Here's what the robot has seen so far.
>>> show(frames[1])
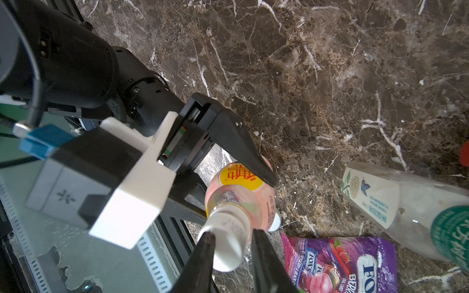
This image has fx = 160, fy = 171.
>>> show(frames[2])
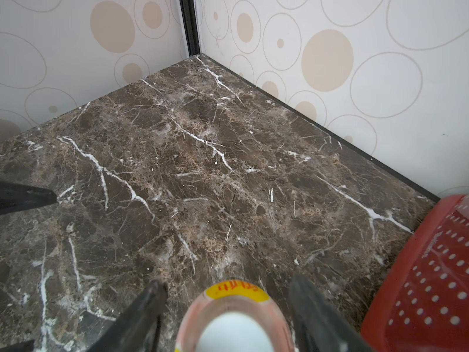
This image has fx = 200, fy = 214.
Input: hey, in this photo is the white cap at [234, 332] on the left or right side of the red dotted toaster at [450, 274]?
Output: Left
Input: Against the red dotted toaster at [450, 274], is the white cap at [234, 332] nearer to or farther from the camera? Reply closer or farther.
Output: Closer
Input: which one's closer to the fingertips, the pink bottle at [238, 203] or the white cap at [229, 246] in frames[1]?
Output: The white cap
